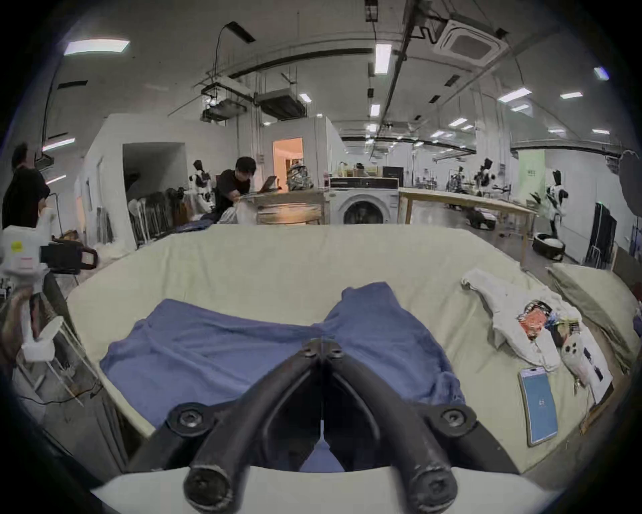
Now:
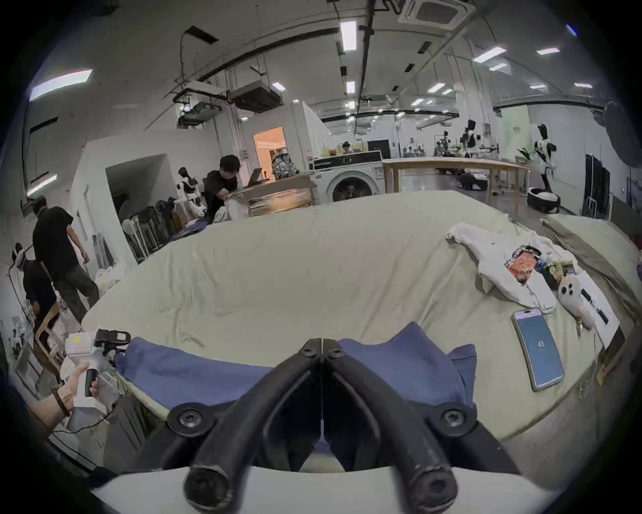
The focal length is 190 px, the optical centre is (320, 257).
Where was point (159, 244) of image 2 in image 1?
[161, 231]
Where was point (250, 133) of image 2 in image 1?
[270, 139]
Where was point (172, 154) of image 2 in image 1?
[190, 144]
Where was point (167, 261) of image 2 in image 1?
[165, 254]
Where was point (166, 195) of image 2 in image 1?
[177, 184]
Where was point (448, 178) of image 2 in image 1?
[458, 214]
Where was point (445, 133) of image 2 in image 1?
[460, 168]
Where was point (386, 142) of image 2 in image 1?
[401, 169]
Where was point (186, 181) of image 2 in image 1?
[199, 174]
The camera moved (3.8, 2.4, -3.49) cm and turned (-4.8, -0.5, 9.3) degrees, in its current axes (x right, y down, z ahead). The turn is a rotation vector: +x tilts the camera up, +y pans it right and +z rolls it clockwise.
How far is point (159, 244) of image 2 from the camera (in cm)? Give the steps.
Match in image 1: (161, 231)
Lens distortion: too large to triangulate
Estimated depth ≈ 381.9 cm
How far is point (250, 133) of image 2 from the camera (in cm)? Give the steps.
Match in image 1: (270, 139)
Lens distortion: too large to triangulate
Estimated depth ≈ 563.4 cm
